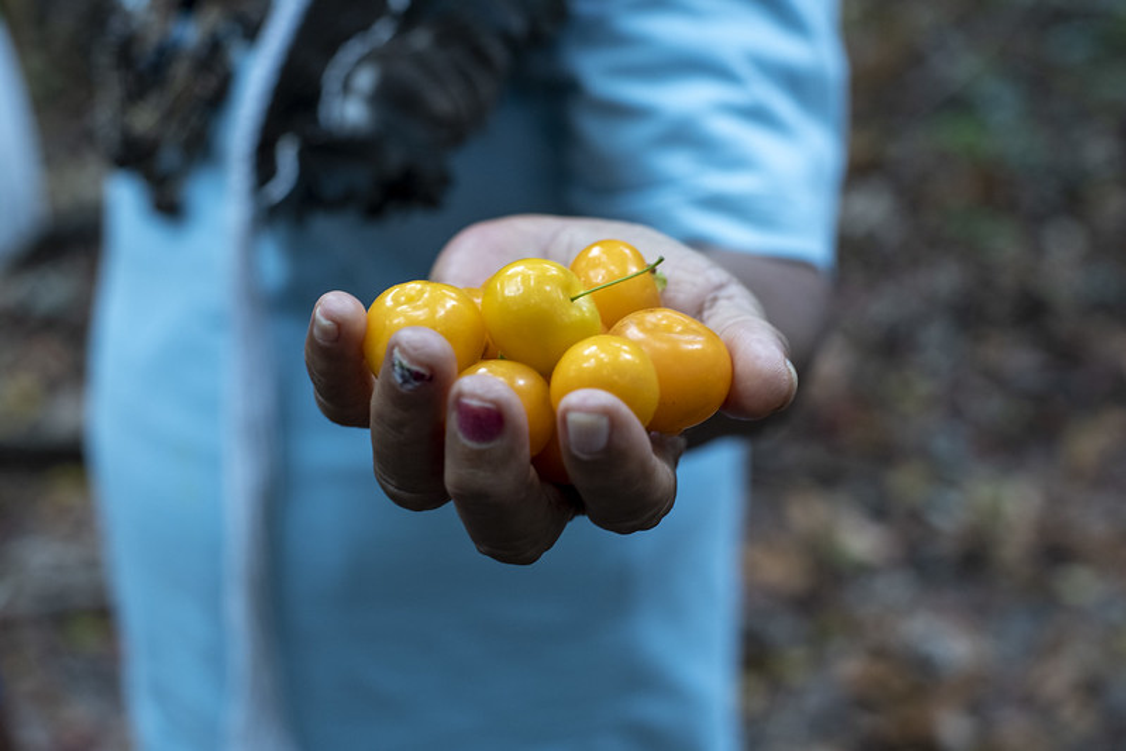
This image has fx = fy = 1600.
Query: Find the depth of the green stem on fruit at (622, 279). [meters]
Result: Roughly 0.344m from the viewpoint.
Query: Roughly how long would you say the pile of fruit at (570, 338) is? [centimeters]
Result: Around 7.5cm long.
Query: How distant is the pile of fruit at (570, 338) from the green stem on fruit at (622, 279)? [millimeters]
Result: Straight line: 19mm.
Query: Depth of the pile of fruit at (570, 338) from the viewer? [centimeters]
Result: Looks like 33.6cm.
